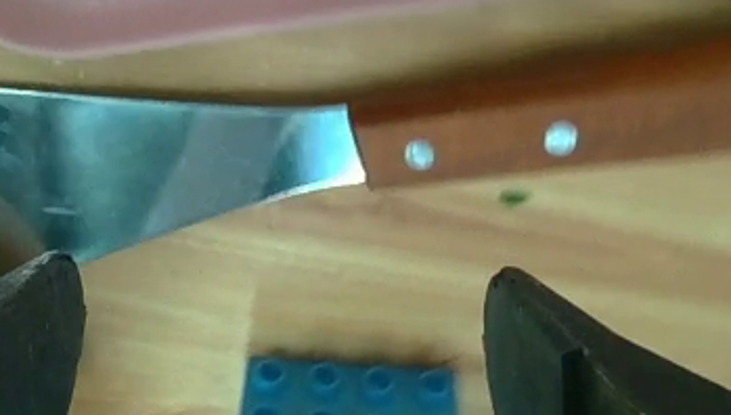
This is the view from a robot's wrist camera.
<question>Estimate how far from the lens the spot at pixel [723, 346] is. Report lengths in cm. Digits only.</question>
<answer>26.6</answer>
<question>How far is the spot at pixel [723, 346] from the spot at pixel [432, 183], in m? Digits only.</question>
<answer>0.115</answer>
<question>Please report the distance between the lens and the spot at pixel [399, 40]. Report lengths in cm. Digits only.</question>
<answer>19.8</answer>
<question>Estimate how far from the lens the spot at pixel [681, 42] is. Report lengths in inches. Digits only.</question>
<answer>7.7</answer>
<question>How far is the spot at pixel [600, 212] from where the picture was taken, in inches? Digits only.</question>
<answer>9.1</answer>
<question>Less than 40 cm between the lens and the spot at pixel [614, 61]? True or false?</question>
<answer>True.</answer>
